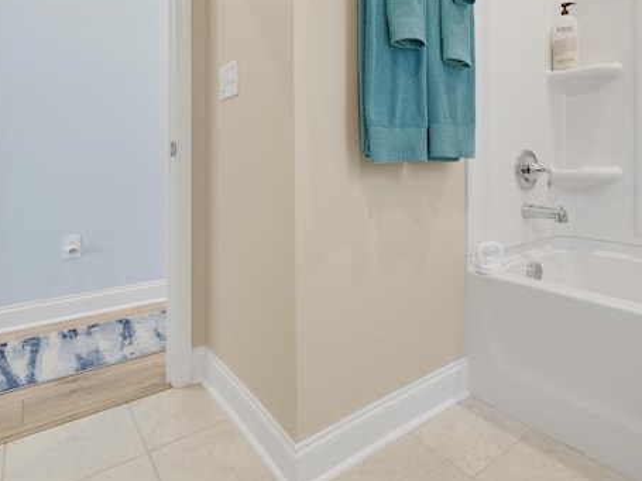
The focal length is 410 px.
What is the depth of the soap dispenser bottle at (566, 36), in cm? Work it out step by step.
Edge pixels: (564, 1), (564, 70)
Actual size ≈ 32.3 cm
Apparent size = 70 - 1 = 69 px
Distance = focal length * actual size / apparent size = 410 * 32.3 / 69 = 191.9 cm
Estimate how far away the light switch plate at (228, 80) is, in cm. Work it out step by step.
Edge pixels: (228, 63), (229, 99)
Actual size ≈ 12.6 cm
Apparent size = sqrt((229 - 228)^2 + (99 - 63)^2) = 36 px
Distance = focal length * actual size / apparent size = 410 * 12.6 / 36 = 143.5 cm
